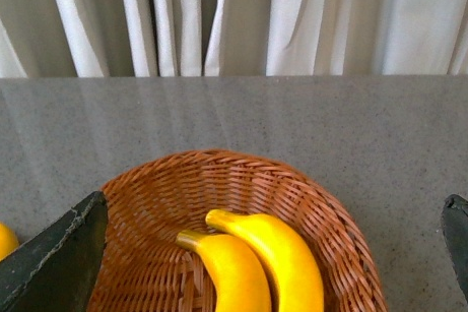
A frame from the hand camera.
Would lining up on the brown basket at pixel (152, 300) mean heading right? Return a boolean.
false
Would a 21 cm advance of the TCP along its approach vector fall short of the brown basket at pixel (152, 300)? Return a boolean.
false
